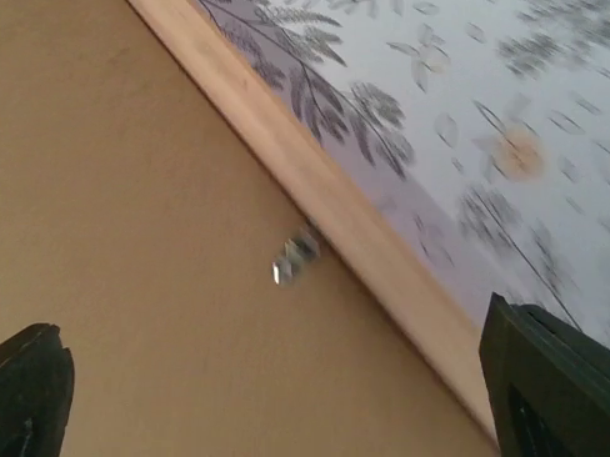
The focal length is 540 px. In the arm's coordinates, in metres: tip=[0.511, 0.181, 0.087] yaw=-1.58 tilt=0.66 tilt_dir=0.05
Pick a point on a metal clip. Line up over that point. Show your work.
Metal clip: at (299, 251)
Going straight down, the gripper lands at: (288, 323)
Gap right in the picture ≈ 0.004 m
Gap up in the picture ≈ 0.021 m
Picture right, in the arm's axes = (cos(yaw), sin(yaw)) = (cos(-1.58), sin(-1.58)) = (-0.009, -1.000)
Picture up, in the arm's axes = (-sin(yaw), cos(yaw)) = (1.000, -0.009)
Move = gap right · picture right + gap up · picture up = 0.004 · (-0.009, -1.000) + 0.021 · (1.000, -0.009) = (0.021, -0.004) m
New position = tip + move = (0.511, 0.181) + (0.021, -0.004) = (0.532, 0.177) m
Distance to move = √(0.021² + (-0.004)²) = 0.021 m
Lined up before moving (within 0.02 m)? 0.021 ≥ 0.02, so no
